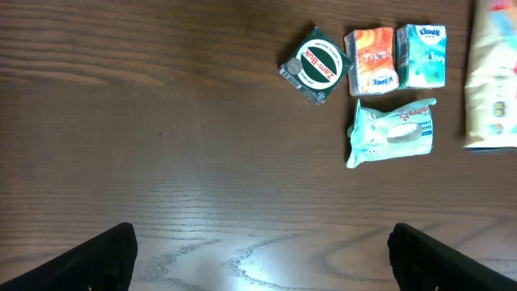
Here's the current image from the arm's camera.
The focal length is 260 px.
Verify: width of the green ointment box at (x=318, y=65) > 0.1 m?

No

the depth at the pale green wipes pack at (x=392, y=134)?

0.301 m

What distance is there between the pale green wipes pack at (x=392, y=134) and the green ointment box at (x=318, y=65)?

0.117 m

